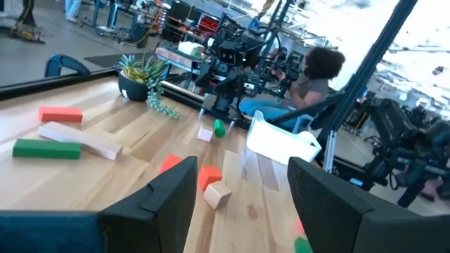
> Looking at the front of a transparency of this image, is the green bar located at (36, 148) on the left or right of the tan cube located at (218, 192)?
left
> If this photo were flipped horizontally, would the green bar appear on the left or right side of the gripper?
right
> After a quarter turn clockwise of the image, which of the tan cube located at (218, 192) or the green bar lies closer to the right edge?
the green bar
